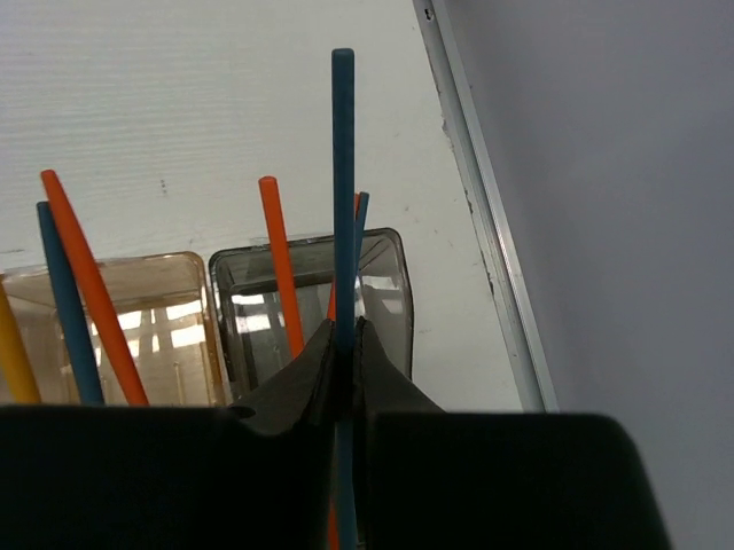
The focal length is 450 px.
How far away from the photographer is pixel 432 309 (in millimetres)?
263

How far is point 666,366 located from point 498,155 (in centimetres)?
16.8

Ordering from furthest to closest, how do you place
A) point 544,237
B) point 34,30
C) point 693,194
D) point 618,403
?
point 544,237, point 618,403, point 34,30, point 693,194

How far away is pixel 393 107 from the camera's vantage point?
278 millimetres

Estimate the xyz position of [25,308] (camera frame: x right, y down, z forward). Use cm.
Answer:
(-14.7, 1.2, 19.1)

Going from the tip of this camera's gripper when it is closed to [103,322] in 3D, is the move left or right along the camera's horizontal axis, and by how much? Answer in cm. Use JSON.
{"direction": "left", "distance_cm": 8.9}

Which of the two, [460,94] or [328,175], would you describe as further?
[460,94]

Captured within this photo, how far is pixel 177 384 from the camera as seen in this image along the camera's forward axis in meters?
0.22

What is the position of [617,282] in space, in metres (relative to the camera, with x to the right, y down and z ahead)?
(0.145, 0.000, 0.258)

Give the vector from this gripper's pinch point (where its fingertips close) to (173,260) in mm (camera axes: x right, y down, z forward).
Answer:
(-67, -25, 20)

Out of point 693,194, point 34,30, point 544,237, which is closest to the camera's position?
point 693,194

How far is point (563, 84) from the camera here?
0.874 ft

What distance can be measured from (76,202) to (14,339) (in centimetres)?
9.3

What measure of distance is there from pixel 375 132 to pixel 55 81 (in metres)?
0.17

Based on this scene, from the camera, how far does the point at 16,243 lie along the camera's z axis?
0.21 meters

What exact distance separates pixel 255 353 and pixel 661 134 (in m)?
0.23

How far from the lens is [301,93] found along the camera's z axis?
0.26 metres

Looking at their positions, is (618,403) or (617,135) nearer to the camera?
(617,135)

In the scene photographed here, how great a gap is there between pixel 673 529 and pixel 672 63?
0.829 feet

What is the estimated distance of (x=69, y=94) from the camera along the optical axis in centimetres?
23.1

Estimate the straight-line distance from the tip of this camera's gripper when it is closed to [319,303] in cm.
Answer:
9.8

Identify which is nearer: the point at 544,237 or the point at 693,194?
the point at 693,194

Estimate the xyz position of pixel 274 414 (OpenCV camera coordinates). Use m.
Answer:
(-0.015, 0.022, 0.073)

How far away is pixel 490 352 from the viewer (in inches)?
10.54

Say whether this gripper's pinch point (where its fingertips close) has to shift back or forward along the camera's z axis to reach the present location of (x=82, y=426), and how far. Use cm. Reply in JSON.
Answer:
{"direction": "back", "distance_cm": 11.7}

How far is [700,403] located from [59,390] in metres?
0.31

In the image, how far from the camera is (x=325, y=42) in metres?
0.27
